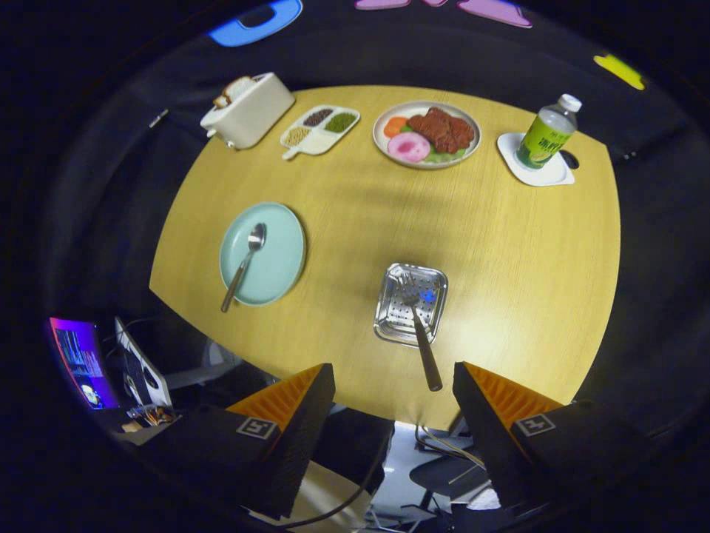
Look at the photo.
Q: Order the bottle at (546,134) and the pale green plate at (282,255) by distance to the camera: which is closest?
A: The bottle, I think.
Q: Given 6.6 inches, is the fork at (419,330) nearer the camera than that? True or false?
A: False
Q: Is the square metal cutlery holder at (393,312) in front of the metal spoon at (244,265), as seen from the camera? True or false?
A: True
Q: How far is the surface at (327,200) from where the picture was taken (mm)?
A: Its depth is about 424 millimeters.
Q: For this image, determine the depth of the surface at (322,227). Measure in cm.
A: I'd say 41.7 centimeters.
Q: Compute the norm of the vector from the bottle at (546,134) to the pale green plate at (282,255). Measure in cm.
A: It's about 48.4 centimeters.
